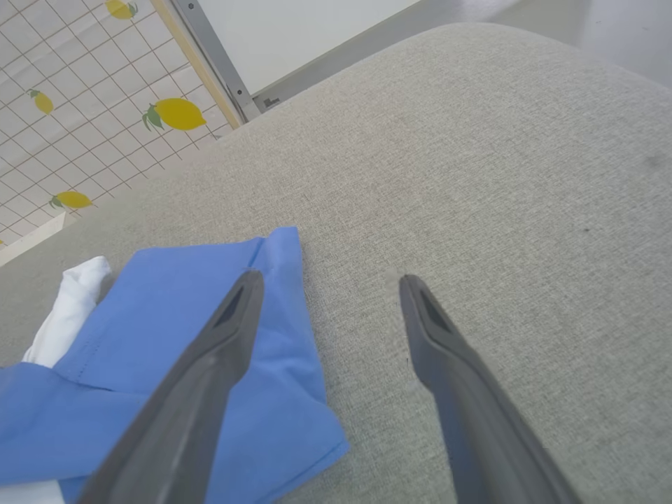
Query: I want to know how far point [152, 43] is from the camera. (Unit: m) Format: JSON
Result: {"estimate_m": 0.604}
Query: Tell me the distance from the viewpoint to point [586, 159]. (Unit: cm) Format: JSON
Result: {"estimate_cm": 19.3}
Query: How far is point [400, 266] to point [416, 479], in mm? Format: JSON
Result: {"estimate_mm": 94}
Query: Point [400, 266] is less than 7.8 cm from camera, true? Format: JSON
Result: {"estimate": false}
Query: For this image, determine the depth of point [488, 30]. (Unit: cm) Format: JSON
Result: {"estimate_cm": 30.0}
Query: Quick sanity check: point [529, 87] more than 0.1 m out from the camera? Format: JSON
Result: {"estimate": true}
